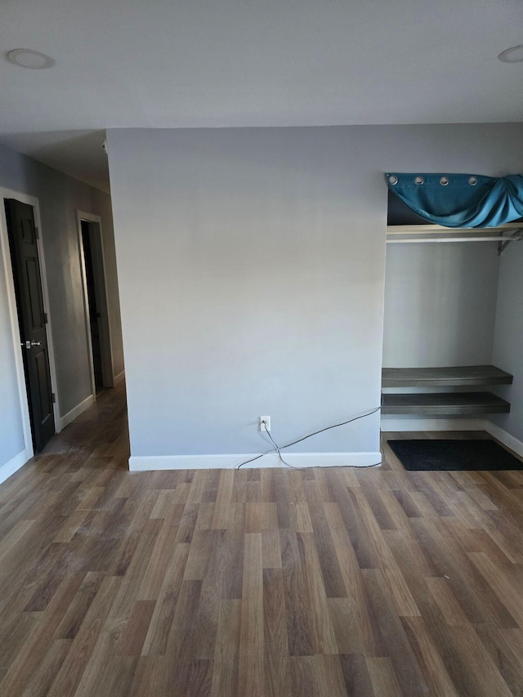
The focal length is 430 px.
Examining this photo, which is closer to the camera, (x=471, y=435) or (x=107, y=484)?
(x=107, y=484)

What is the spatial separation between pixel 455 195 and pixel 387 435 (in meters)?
2.08

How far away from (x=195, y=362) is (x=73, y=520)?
51.8 inches

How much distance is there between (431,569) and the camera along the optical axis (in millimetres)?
2213

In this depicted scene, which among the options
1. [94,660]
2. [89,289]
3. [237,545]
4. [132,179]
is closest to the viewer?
[94,660]

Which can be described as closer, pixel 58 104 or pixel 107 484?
pixel 58 104

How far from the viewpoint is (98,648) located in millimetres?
1795

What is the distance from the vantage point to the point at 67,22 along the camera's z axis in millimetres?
1637

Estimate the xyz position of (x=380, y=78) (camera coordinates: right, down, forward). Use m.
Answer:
(0.61, -1.38, 2.21)

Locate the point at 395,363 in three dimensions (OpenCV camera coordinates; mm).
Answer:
(1218, 133, 3898)

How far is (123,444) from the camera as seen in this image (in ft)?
12.7

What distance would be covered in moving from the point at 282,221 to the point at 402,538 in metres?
2.20

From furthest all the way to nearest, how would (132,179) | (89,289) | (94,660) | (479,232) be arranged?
(89,289) → (479,232) → (132,179) → (94,660)

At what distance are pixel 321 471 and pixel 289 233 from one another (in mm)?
1812

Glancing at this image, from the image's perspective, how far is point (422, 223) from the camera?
3.52 meters

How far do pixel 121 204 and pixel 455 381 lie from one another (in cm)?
295

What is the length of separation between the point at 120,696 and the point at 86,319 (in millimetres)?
4057

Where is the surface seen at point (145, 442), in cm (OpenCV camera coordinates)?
(-90, 73, 336)

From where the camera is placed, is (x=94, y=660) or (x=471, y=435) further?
(x=471, y=435)

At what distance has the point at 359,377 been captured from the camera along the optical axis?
10.8 feet

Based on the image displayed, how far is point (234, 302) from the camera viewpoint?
3182 millimetres

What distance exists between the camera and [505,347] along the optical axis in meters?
3.67

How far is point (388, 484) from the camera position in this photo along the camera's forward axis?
3086 mm
